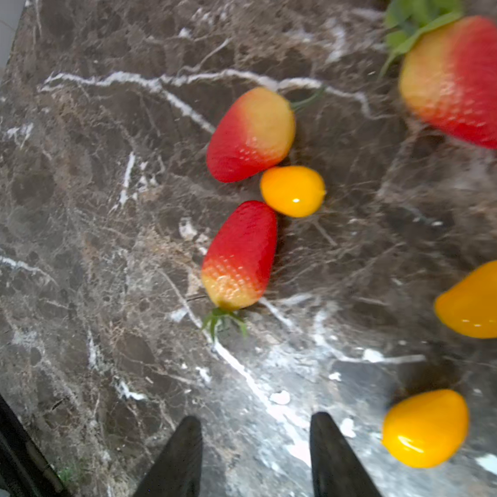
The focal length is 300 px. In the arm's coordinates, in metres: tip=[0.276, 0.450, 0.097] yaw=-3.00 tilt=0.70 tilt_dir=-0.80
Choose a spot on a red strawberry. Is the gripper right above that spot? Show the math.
Red strawberry: at (252, 138)
Spot straight below the gripper: (316, 367)
Error right in the image: about -0.024 m
Error up in the image: about 0.116 m
Image right, in the arm's axes = (cos(yaw), sin(yaw)) = (cos(-3.00), sin(-3.00)) = (-0.990, -0.141)
Image up, in the arm's axes = (-sin(yaw), cos(yaw)) = (0.141, -0.990)
Move = error right * image right + error up * image up = -0.024 * (-0.990, -0.141) + 0.116 * (0.141, -0.990) = (0.040, -0.111) m
Target = tip + move = (0.276, 0.450) + (0.040, -0.111) = (0.316, 0.339) m
Length of the move = sqrt(0.040^2 + (-0.111)^2) = 0.118 m
Lined up (within 0.02 m)? 0.118 >= 0.02, so no
